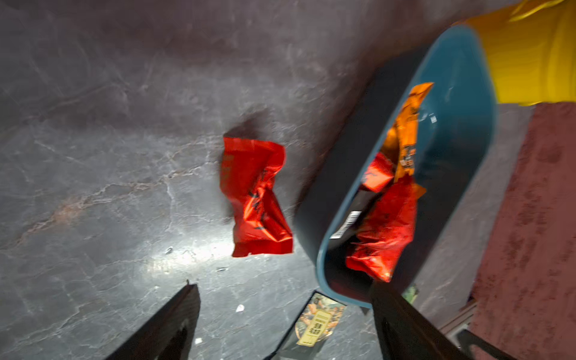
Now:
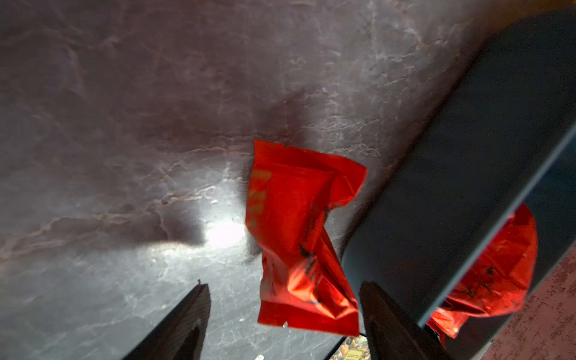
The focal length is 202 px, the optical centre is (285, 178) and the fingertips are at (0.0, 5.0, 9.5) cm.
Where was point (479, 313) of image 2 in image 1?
[377, 241]
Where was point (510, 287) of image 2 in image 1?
[397, 224]
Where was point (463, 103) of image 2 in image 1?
[360, 110]
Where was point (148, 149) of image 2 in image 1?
[160, 143]
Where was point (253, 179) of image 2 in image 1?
[224, 160]
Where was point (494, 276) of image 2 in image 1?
[388, 218]
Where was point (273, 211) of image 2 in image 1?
[235, 177]
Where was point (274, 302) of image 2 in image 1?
[242, 241]
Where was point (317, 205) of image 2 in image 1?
[260, 170]
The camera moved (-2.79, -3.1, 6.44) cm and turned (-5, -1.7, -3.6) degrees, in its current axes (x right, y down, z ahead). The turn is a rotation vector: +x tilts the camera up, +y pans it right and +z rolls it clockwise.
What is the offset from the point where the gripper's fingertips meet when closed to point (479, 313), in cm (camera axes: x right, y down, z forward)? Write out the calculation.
Match in image 1: (377, 241)
Lens distortion: small
With the camera's turn undone = (377, 241) rotated by (5, 1.7, 3.6) degrees = (378, 229)
Parallax in x = 378 - 479 = -101 px
Pixels from centre = 378 - 285 = 93 px
Depth = (focal length * move right - pixels from centre * move ahead) / parallax = (202 * (-2.79) - 93 * 6.44) / (-101) = (-563.58 - 598.92) / (-101) = -1162.5 / (-101) = 11.5 cm
Right of the camera: about 11.1 cm
Down from the camera: about 7.2 cm
Offset = (right, down, depth) - fingertips = (11.1, 7.2, 11.5) - (0.0, 5.0, 9.5) = (11.1, 2.2, 2.0) cm
If I closed now, would that point be between the fingertips? no
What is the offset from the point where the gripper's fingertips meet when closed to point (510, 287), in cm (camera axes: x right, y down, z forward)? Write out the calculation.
Match in image 1: (397, 224)
Lens distortion: small
With the camera's turn undone = (397, 224) rotated by (5, 1.7, 3.6) degrees = (400, 213)
Parallax in x = 400 - 510 = -110 px
Pixels from centre = 400 - 285 = 115 px
Depth = (focal length * move right - pixels from centre * move ahead) / parallax = (202 * (-2.79) - 115 * 6.44) / (-110) = (-563.58 - 740.6) / (-110) = -1304.18 / (-110) = 11.9 cm
Right of the camera: about 13.3 cm
Down from the camera: about 6.0 cm
Offset = (right, down, depth) - fingertips = (13.3, 6.0, 11.9) - (0.0, 5.0, 9.5) = (13.3, 1.0, 2.4) cm
If I closed now, would that point be between the fingertips? no
